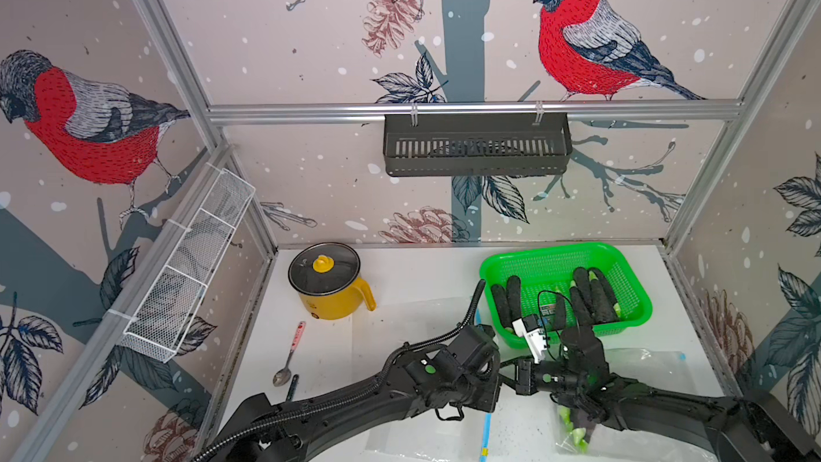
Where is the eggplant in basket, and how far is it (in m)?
(607, 308), 1.014 m
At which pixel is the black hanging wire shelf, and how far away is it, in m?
(446, 146), 1.083 m
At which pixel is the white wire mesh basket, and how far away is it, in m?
(169, 302), 0.828 m
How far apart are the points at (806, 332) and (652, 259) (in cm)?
49.8
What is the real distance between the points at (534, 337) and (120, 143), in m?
0.82
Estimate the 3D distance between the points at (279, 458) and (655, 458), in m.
0.74
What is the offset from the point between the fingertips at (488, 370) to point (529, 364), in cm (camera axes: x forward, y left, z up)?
-8.6, -6.7, 3.0
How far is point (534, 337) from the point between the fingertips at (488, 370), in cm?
11.9
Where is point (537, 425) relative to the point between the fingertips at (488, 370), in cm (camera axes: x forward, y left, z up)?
4.9, -10.9, -12.5
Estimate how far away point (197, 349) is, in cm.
94.1
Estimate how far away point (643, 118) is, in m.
1.00
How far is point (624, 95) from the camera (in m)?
0.95
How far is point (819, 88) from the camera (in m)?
0.89
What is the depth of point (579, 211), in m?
1.20
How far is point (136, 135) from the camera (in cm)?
77.5
